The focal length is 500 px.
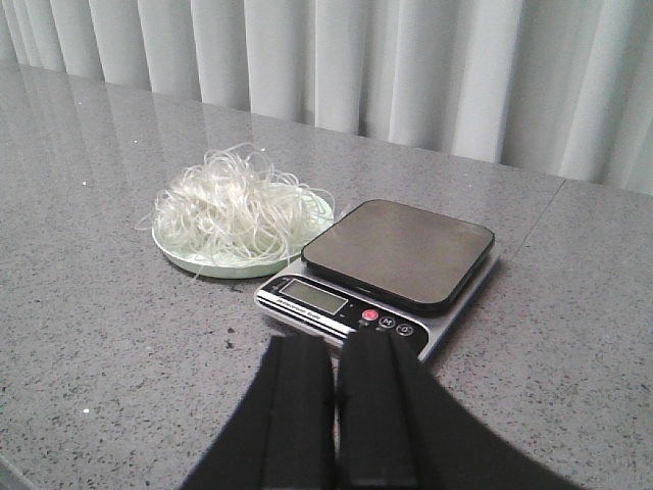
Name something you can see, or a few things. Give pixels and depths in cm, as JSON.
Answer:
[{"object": "scale", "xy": [383, 270], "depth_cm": 41.3}, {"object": "vermicelli", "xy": [237, 211], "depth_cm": 46.2}]

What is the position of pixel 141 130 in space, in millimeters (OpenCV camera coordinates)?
(-306, -173, 848)

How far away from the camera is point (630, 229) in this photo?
55.1 centimetres

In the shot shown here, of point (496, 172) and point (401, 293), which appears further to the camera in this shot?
point (496, 172)

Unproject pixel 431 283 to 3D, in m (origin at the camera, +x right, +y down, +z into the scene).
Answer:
(0.085, 0.040, 0.397)

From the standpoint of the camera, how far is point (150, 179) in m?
0.669

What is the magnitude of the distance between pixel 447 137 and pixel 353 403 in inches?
29.25

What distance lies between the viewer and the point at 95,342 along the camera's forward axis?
0.389 meters

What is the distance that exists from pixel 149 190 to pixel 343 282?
338mm

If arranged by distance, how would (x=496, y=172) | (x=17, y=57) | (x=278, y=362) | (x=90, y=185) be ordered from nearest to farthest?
(x=278, y=362) → (x=90, y=185) → (x=496, y=172) → (x=17, y=57)

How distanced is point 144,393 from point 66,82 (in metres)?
1.038

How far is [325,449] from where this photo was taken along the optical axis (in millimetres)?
73

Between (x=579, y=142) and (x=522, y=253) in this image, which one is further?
(x=579, y=142)

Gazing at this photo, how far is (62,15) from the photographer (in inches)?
43.51

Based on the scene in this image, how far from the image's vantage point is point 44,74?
1.232 meters

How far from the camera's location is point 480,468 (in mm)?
65

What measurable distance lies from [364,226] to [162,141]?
45.8 cm

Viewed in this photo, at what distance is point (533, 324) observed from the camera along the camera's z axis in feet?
1.340
